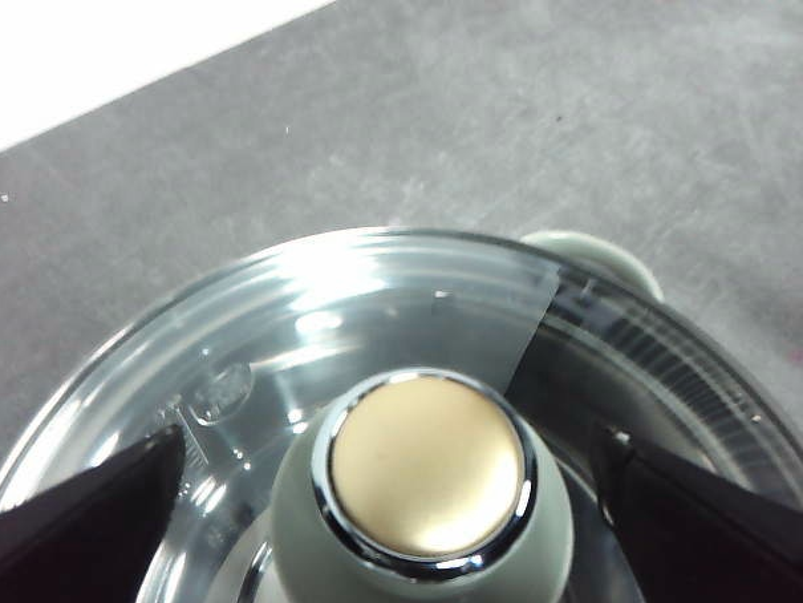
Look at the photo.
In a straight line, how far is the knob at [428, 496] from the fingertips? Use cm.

It measures 1.7cm.

